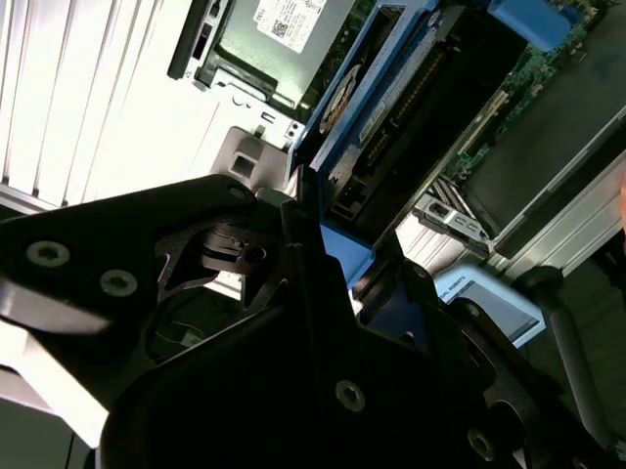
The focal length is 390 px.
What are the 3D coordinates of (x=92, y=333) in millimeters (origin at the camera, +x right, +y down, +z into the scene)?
(-37, 17, 64)

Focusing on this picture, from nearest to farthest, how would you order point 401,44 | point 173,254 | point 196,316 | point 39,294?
point 39,294 → point 173,254 → point 401,44 → point 196,316

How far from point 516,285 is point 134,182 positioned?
0.608 metres

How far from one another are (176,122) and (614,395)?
2.511m

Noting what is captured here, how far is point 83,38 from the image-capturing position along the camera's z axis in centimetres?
43.7

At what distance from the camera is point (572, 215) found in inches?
22.12

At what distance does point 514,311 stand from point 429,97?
605 millimetres

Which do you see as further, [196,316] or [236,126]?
[196,316]

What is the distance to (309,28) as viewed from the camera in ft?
0.953

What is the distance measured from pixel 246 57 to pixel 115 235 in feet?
0.860

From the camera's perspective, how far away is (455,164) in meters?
0.498

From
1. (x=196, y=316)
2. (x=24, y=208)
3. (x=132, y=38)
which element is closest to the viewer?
(x=132, y=38)

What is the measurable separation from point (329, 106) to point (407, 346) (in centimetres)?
14.4

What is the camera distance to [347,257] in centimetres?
13.7

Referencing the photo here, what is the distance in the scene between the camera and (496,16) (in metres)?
0.106

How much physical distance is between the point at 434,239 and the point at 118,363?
0.566 meters

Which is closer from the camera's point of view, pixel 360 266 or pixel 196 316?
pixel 360 266

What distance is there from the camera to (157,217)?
3.42 inches

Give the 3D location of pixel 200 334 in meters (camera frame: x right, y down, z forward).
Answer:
(-0.529, 0.483, 1.826)

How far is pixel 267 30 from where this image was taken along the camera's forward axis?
0.954ft

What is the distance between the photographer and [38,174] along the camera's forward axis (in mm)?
529

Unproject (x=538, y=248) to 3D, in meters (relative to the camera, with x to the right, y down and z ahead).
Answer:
(0.350, 0.025, 0.594)

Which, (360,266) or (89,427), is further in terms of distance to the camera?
(360,266)
